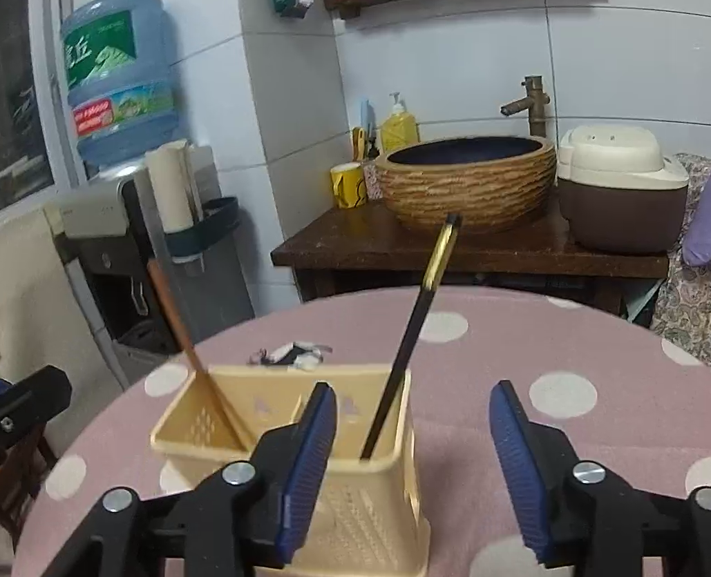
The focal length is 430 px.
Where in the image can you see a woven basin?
[468, 177]

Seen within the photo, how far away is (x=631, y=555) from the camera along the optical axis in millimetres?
49

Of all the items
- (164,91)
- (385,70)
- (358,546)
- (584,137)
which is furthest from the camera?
(385,70)

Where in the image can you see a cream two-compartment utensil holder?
(343, 460)

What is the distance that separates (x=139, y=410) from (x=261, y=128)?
636mm

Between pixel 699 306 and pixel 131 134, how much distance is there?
116.2 cm

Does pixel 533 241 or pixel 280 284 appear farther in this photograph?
pixel 280 284

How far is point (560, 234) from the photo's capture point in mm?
717

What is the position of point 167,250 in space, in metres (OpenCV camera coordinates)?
(-0.407, -0.080, 0.850)

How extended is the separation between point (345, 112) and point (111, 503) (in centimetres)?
123.7

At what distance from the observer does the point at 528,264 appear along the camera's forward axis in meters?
0.680

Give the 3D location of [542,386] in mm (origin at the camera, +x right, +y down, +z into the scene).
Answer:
(190, 102, 397)

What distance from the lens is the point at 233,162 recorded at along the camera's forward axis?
3.064 ft

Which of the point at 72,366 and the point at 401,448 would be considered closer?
the point at 401,448

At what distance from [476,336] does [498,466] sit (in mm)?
201

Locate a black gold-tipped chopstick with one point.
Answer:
(412, 336)

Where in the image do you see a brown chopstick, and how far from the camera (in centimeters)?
[191, 350], 25.9 centimeters

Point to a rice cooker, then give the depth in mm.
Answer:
(620, 191), 530 mm

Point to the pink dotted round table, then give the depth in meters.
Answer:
(620, 460), 0.288 meters

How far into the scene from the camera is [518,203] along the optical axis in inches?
28.87

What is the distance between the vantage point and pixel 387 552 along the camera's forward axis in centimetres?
22.4

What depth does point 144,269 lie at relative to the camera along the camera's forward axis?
0.811 m

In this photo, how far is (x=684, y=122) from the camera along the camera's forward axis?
0.777m
